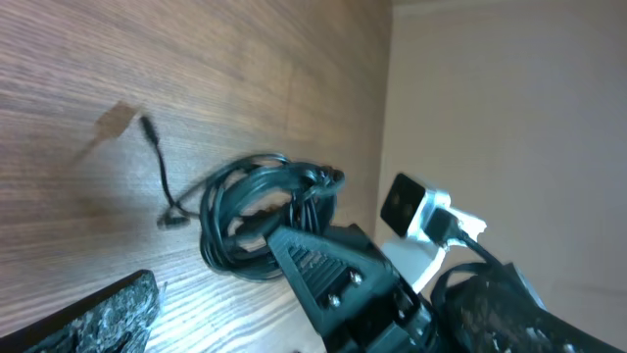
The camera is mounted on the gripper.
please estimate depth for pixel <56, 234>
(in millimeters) About 199 mm
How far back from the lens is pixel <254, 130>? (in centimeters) About 36.4 cm
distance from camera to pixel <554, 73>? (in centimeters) About 66.6 cm
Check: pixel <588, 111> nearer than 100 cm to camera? Yes
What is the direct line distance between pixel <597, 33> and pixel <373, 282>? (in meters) About 0.776 m
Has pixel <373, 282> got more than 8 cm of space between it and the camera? Yes
